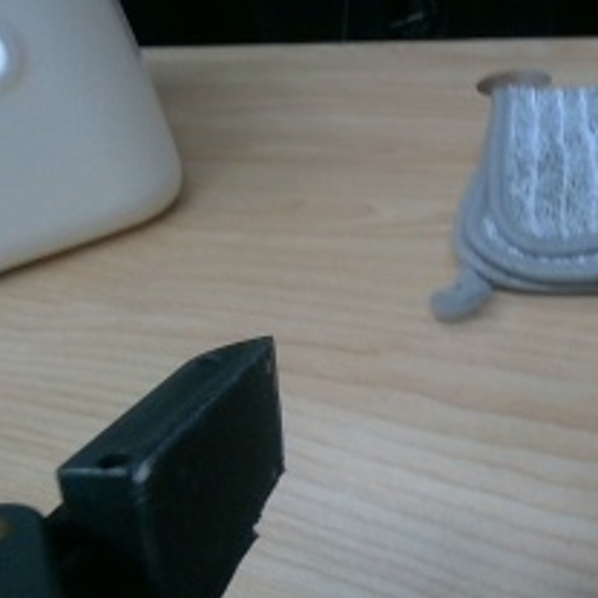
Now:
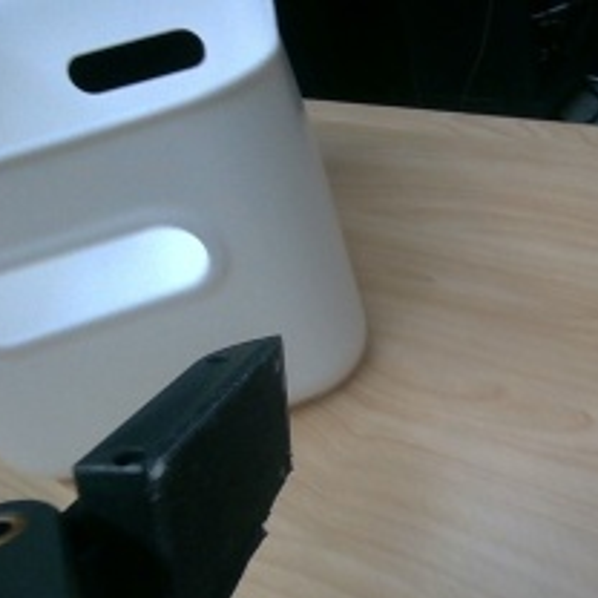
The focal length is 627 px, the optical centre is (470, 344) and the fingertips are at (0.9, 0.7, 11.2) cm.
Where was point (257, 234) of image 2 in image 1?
[49, 31]
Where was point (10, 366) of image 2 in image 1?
out of view
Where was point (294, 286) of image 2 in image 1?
[94, 94]
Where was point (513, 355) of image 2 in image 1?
[314, 182]
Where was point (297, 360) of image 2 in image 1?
[110, 175]
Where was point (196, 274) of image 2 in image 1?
out of view
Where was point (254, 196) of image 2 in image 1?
out of view
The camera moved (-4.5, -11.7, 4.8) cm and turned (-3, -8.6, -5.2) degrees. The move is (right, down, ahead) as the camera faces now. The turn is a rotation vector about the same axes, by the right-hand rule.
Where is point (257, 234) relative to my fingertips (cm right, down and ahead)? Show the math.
In image 1: (49, 31)
Lens distortion: small
Corrected for the turn = (49, 31) rotated by (3, 8.6, 5.2) degrees = (193, -15)
Shift in y = -15 - 234 = -249 px
Pixels from centre = -15 - 344 = -359 px
Depth = (focal length * move down - pixels from centre * move ahead) / shift = (627 * (-11.7) - (-359) * 4.8) / (-249) = (-7335.9 - (-1723.2)) / (-249) = -5612.7 / (-249) = 22.5 cm
Right of the camera = (x - centre x) * depth / focal length = (257 - 470) * 22.5 / 627 = -7.6 cm
Down from the camera = (y - centre y) * depth / focal length = (234 - 344) * 22.5 / 627 = -3.9 cm
From the fingertips = (right, down, depth) - fingertips = (-7.6, -3.9, 22.5) - (0.9, 0.7, 11.2) = (-8.5, -4.6, 11.3) cm
Between the fingers? no
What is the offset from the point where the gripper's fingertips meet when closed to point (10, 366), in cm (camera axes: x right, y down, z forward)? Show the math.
In image 1: out of view, so can't triangulate
Depth: about 22.5 cm
Right of the camera: about -16.7 cm
Down from the camera: about 0.8 cm
From the fingertips = (right, down, depth) - fingertips = (-16.7, 0.8, 22.5) - (0.9, 0.7, 11.2) = (-17.6, 0.1, 11.3) cm
Between the fingers? no
